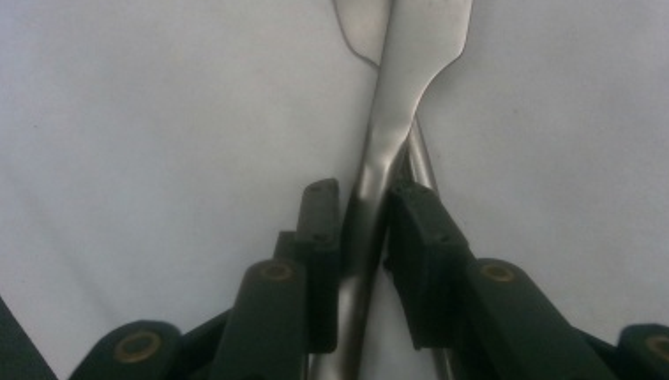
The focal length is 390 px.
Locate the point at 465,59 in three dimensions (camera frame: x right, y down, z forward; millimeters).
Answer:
(37, -38, 110)

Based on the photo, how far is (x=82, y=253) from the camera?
4.47 inches

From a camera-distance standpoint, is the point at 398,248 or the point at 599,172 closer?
the point at 398,248

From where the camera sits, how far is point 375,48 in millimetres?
95

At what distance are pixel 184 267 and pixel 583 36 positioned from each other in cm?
13.3

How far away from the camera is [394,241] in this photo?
0.085 meters

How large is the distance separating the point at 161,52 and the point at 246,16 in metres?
0.027

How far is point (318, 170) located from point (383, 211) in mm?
32

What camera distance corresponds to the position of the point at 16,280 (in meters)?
0.114

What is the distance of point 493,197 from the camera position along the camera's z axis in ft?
0.357

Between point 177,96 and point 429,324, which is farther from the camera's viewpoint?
point 177,96

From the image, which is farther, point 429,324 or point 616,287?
point 616,287

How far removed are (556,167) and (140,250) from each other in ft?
0.403

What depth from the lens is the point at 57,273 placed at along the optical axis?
11.4 centimetres

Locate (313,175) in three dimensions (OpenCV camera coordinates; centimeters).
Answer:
(-0.6, -0.4, 11.1)

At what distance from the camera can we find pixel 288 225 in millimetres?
111

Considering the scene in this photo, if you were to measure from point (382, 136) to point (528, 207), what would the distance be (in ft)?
0.175

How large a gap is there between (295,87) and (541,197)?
77mm

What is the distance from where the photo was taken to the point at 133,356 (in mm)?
52

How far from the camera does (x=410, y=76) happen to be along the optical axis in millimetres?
83

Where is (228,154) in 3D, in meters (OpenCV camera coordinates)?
(-0.031, -0.010, 0.112)
